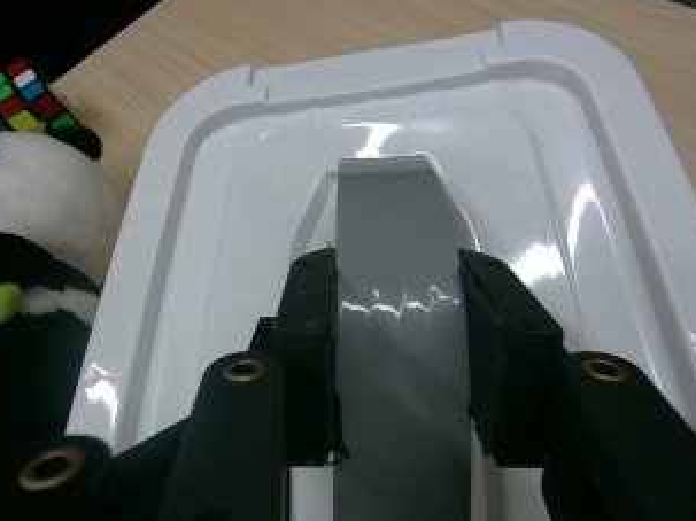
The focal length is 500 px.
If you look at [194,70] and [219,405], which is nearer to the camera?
[219,405]

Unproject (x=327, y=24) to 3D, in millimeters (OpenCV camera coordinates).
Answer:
(-17, -193, 405)

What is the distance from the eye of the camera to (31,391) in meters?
0.198

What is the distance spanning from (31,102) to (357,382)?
0.362 meters

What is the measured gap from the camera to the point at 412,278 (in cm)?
8.6

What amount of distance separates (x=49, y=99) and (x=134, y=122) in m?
0.061

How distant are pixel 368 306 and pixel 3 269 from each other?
0.198 m

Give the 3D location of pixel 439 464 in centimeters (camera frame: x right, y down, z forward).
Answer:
(1.5, 3.4, 8.2)

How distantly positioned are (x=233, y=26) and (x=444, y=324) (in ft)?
1.386

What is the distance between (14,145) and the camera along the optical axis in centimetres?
26.8

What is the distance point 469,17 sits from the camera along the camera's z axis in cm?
37.6

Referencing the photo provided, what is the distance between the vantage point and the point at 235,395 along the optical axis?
0.063m

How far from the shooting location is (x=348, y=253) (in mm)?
90

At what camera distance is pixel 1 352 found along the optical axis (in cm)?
19.3

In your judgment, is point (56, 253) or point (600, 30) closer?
point (56, 253)

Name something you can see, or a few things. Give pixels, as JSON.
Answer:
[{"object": "grey handle", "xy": [387, 212]}]

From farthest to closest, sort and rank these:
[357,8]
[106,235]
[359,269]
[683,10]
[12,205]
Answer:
[357,8]
[683,10]
[106,235]
[12,205]
[359,269]

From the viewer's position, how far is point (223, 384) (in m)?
0.065
